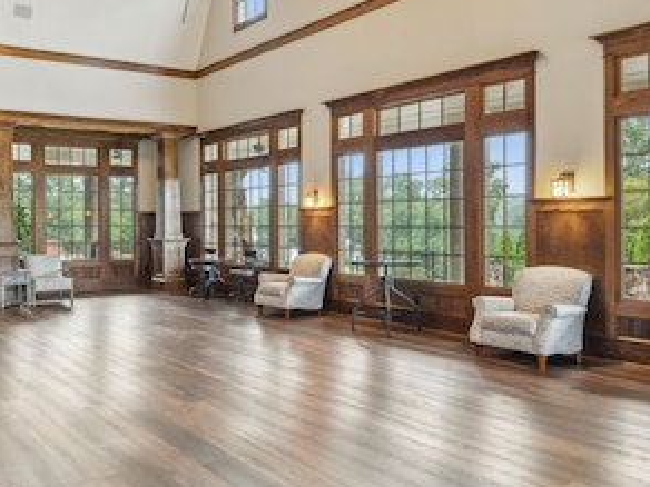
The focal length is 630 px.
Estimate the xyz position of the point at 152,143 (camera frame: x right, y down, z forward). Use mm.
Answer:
(-3501, -2018, 12113)

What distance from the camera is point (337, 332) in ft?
24.5

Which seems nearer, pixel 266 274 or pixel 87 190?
pixel 266 274

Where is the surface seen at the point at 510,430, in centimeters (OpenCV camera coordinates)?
(107, 112, 410)

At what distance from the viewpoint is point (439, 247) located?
7.65 metres

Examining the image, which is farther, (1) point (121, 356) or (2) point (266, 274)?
(2) point (266, 274)

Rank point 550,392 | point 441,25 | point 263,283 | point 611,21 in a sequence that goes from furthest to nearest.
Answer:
point 263,283, point 441,25, point 611,21, point 550,392

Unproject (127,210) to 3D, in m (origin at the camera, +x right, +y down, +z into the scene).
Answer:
(-3.97, -0.67, 12.00)

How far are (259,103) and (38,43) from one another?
380 centimetres

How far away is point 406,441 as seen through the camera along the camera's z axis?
3.78 meters

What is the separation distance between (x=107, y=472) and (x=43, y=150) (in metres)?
9.24

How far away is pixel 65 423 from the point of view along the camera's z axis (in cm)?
374

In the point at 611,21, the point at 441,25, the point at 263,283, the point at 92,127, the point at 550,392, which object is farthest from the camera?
the point at 92,127

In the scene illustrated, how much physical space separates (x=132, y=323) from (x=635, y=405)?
536 cm

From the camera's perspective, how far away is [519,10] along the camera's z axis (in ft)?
22.1

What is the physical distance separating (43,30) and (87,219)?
3.61m

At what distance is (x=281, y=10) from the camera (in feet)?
31.8

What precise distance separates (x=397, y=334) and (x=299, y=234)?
8.64 ft

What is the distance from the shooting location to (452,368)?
5784 mm

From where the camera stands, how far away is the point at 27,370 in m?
5.07

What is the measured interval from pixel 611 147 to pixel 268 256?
213 inches

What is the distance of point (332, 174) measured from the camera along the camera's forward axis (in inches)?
351
